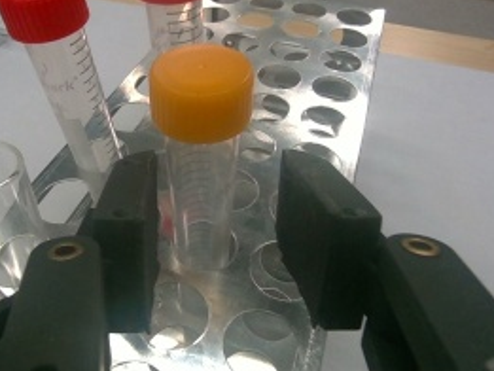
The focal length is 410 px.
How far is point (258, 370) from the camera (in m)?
0.10
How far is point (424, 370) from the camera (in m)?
0.05
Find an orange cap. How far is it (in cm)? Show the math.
Position in the image: (201, 72)
Endpoints: (150, 93), (250, 93)
Span in pixels = 250 - 150 = 100 px
Physical span: about 1.7 cm
Depth = focal length * physical span / span in pixels = 410 * 1.7 / 100 = 7.0 cm
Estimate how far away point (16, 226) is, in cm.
9.5
